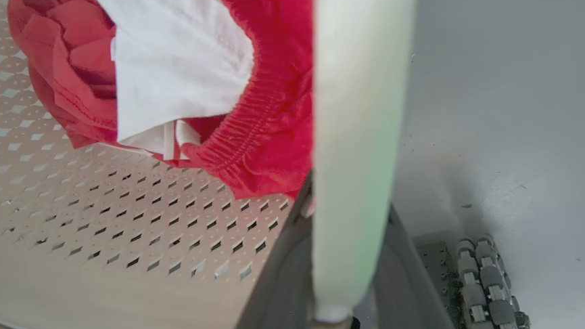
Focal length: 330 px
Looking through the camera, the spot at (545, 258) is about 20.6 cm away.
Relative to the camera, the spot at (128, 309) sits at a depth of 15.2 cm.
The spot at (529, 30) and the spot at (464, 5) are 3.8 cm apart.
The depth at the spot at (529, 30) is 16.2 cm.
Looking at the spot at (464, 5) and the spot at (15, 225), the camera sits closer to the spot at (464, 5).
Along the camera's viewing axis, the spot at (273, 153) is 17.2 cm out.
